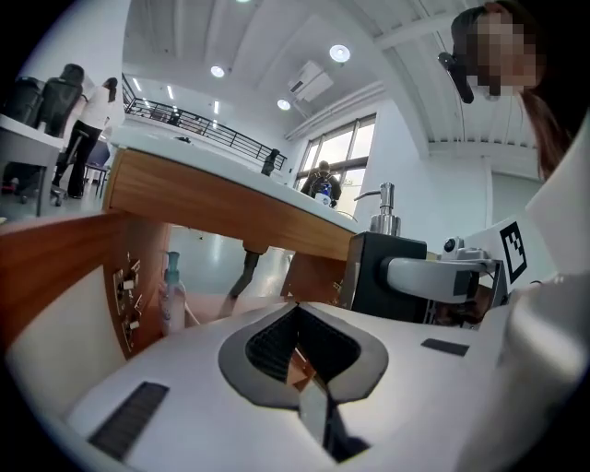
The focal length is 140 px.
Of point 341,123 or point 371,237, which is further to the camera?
point 341,123

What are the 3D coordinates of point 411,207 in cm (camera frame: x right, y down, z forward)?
(189.2, -43.6, 189.5)

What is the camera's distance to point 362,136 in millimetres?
3338

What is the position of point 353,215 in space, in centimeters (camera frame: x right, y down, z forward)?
(121.1, -40.7, 282.9)

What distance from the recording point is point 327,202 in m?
0.575

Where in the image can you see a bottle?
(171, 296)

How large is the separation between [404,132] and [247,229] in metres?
3.617

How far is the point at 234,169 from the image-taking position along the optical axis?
6.26 inches

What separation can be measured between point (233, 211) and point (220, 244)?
146.5 centimetres

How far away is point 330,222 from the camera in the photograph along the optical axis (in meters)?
0.267

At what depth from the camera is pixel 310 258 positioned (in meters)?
0.605

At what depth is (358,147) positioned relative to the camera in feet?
11.174

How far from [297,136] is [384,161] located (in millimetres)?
4823

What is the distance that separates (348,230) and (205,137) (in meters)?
6.423

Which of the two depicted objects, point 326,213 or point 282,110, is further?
point 282,110

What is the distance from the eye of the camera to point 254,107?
469.6 cm

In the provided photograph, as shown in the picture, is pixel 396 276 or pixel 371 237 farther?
pixel 371 237

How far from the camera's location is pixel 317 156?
15.987ft
